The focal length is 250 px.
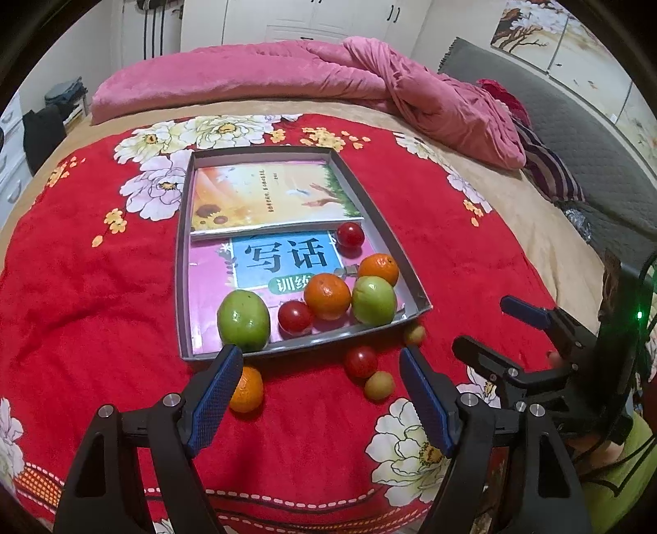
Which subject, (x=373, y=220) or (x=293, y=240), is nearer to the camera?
(x=293, y=240)

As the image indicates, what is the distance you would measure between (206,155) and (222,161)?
27 mm

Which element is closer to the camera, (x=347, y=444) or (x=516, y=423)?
(x=516, y=423)

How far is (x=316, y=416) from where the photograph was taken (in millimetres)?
187

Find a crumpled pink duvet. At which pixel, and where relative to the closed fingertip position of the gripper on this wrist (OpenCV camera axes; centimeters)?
(328, 78), offset (1.5, -62.6, 43.5)

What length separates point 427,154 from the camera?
0.487 meters

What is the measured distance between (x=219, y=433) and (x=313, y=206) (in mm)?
267

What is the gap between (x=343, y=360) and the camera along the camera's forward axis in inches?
8.60

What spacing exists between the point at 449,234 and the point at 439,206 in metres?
0.061

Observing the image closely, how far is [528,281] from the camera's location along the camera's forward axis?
335 mm

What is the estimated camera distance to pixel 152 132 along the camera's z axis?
13.31 inches

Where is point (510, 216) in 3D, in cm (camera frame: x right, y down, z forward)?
(44.0, -15.3, 46.5)

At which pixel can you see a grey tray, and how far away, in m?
[405,263], 0.264 m

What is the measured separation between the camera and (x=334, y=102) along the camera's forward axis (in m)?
0.629

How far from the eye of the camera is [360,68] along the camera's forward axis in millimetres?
725

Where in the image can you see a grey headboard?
(575, 136)

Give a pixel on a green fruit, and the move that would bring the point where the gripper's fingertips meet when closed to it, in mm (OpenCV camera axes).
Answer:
(243,320), offset (-58, -6, 47)

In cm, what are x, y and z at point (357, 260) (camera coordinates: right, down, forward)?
(3.8, -2.4, 28.6)

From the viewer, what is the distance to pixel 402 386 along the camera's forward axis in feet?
0.705

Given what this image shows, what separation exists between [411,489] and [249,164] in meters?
0.445

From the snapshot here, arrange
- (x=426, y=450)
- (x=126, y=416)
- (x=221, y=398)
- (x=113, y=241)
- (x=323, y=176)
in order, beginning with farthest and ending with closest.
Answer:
(x=323, y=176) → (x=113, y=241) → (x=426, y=450) → (x=221, y=398) → (x=126, y=416)

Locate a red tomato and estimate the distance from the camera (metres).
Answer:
(350, 235), 0.274 metres
